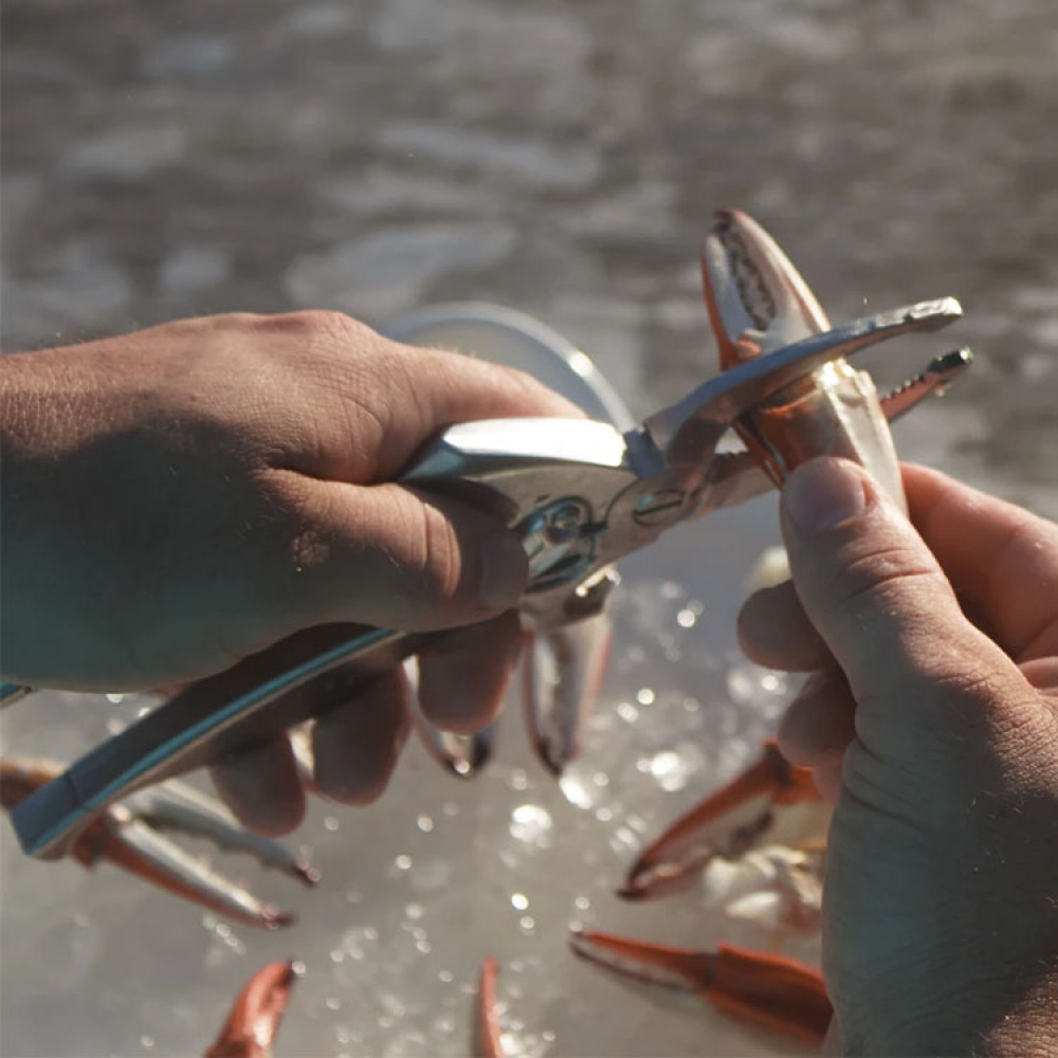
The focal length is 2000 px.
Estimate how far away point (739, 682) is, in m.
0.512
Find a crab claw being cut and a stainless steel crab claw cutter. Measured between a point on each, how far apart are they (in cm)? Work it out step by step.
Crab claw being cut: at (778, 322), depth ≈ 38.9 cm
Stainless steel crab claw cutter: at (551, 520), depth ≈ 38.4 cm
Gap across the image ≈ 5.9 cm
Depth gap = 38.9 - 38.4 = 0.5 cm
Straight-line distance = √(gap across the image² + depth gap²) = √(5.9² + 0.5²) = 5.9 cm
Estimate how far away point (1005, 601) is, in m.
0.389
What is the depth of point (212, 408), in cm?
36.3
